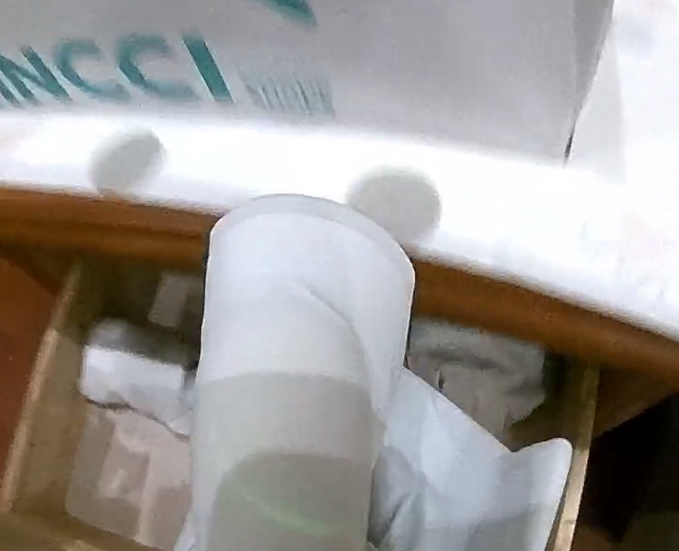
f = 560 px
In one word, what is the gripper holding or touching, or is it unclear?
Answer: Unclear
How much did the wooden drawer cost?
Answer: The photo can't show what the drawer cost, so I can't tell.
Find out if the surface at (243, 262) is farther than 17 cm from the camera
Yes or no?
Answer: No.
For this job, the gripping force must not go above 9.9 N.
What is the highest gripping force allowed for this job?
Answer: The highest gripping force allowed is 9.9 N.
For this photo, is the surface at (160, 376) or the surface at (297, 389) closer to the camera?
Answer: surface at (297, 389)
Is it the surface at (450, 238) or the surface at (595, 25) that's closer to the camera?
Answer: surface at (595, 25)
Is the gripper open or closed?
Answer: I can't tell whether the gripper is open or closed, because its jaws can't be clearly made out.
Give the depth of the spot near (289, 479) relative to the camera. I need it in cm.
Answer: 8.5
